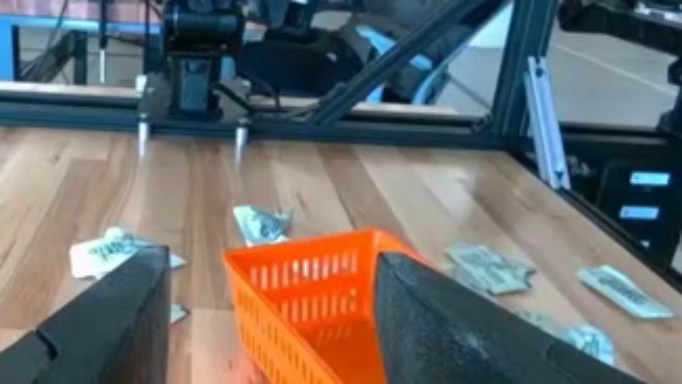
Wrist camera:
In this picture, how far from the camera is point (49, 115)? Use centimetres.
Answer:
The scene depth at point (49, 115) is 72 cm.
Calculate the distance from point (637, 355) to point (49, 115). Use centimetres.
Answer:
Point (637, 355) and point (49, 115) are 60 cm apart.
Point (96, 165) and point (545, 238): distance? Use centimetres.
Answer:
As the crow flies, point (96, 165) to point (545, 238) is 40 cm.
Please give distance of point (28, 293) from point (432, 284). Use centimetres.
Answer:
The straight-line distance between point (28, 293) and point (432, 284) is 39 cm.
